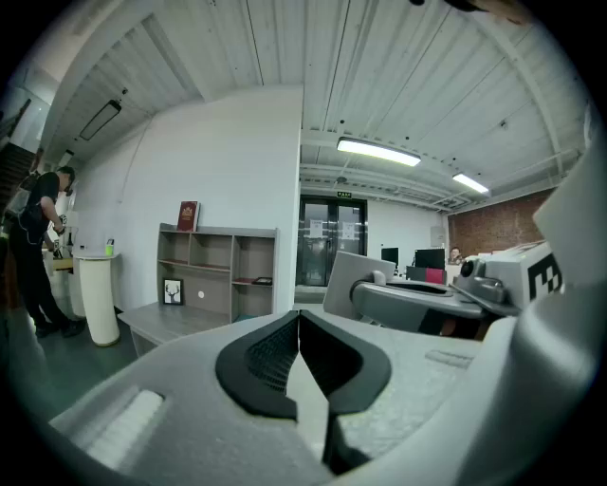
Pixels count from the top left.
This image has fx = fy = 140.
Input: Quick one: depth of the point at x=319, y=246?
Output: Estimated at 359.0 cm.
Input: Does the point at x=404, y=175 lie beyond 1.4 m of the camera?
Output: yes
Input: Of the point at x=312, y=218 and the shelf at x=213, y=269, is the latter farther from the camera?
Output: no
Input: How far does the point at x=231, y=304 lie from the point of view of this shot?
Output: That's 75.7 cm.
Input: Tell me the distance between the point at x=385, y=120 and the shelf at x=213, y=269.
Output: Around 246.6 cm, point to point.
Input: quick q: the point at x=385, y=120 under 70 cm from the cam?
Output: no
